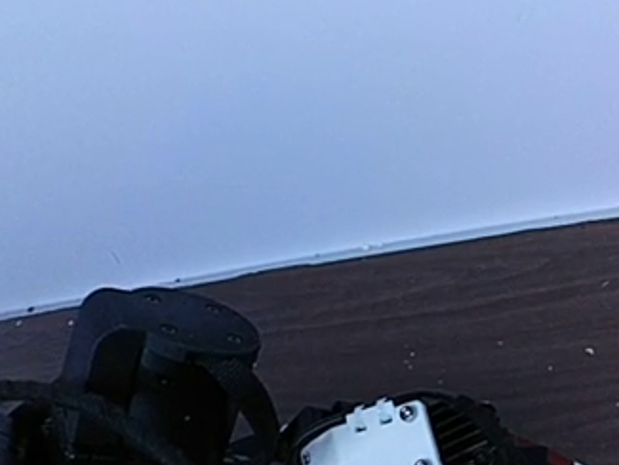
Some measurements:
Tell me if the point at <416, 345> is nearer to the camera than 100cm. True or false?

true

What's the distance from my viewpoint to the point at <618, 42>? [cm]

approx. 48.0cm

Please determine how far apart the point at <4, 141> and the point at <431, 161> are. [cm]

approx. 48.8cm

What's the distance to the point at <4, 141> from the camera position? [cm]

approx. 70.4cm

camera to the point at <82, 256> longer than camera to the point at <431, 161>? True or false?

true

Need depth of the point at <19, 145> from the camera. [cm]

approx. 70.3cm

